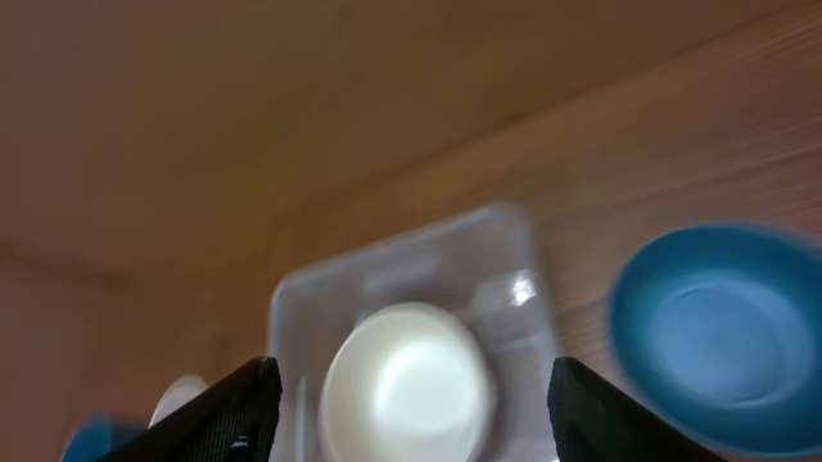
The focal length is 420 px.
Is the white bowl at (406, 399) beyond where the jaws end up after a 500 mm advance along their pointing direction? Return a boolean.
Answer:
false
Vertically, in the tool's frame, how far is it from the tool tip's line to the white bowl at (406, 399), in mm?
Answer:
271 down
